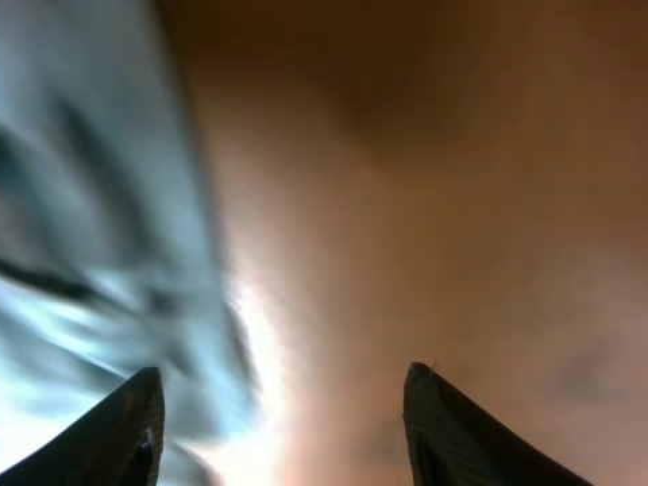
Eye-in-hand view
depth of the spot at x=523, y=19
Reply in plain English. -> The spot at x=523, y=19 sits about 14.5 cm away.
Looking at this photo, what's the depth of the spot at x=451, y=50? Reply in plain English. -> The spot at x=451, y=50 sits about 14.2 cm away.
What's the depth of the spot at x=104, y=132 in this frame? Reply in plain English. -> The camera is 12.4 cm from the spot at x=104, y=132.
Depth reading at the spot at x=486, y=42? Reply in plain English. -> About 14.5 cm from the camera.
